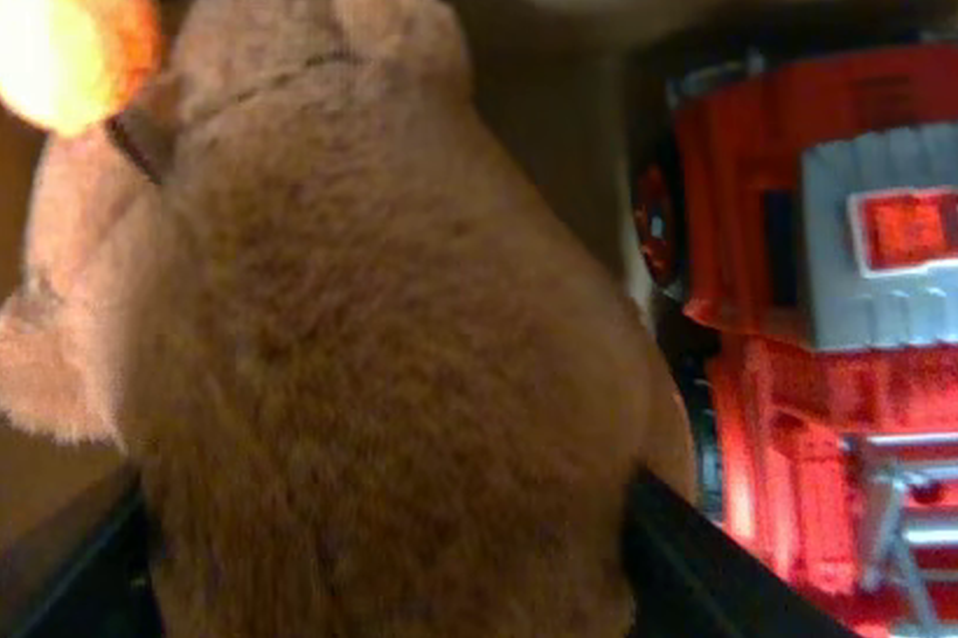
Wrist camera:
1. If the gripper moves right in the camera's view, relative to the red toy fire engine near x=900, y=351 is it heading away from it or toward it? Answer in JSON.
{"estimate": "toward it"}
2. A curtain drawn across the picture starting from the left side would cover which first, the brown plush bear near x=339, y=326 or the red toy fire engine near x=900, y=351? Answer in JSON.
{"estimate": "the brown plush bear"}
